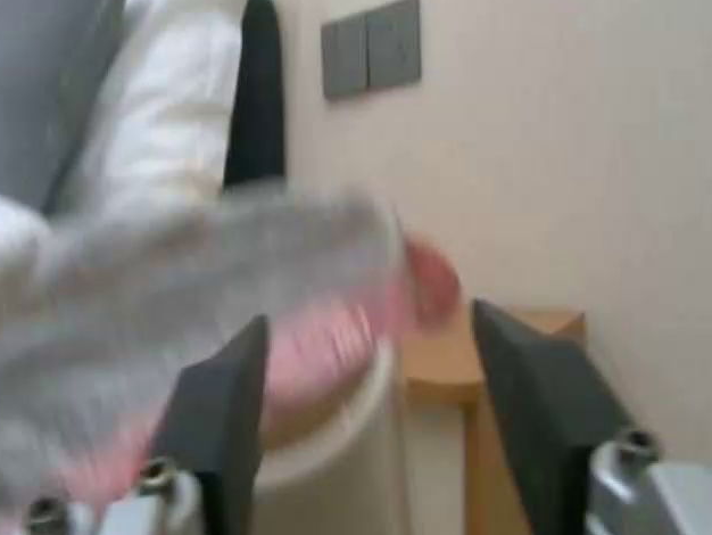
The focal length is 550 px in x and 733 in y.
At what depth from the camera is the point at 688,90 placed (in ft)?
2.074

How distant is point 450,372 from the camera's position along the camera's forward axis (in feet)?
1.502

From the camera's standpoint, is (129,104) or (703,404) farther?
(129,104)

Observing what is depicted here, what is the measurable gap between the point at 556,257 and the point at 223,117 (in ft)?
1.710

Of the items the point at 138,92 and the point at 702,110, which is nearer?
the point at 702,110

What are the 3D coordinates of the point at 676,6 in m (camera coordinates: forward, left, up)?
(0.634, -0.353, 0.216)

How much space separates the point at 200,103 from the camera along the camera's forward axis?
0.853 meters

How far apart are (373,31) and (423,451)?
1.816 feet

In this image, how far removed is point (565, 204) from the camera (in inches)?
28.05

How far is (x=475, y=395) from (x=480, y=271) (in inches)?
14.62

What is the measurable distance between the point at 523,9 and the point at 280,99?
41.5 centimetres

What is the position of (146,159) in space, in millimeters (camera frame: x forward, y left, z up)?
(803, 308, 117)

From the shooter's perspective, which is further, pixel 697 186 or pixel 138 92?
pixel 138 92

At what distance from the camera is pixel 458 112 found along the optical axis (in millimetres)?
789

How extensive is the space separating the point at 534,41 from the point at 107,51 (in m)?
0.604

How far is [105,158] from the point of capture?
2.651 feet

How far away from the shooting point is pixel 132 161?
2.630 ft

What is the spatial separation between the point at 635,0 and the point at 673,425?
0.372 meters

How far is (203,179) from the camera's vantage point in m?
0.839

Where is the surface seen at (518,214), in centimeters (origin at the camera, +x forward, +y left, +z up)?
(74.9, -21.4, 5.2)

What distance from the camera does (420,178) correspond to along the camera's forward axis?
2.718 ft
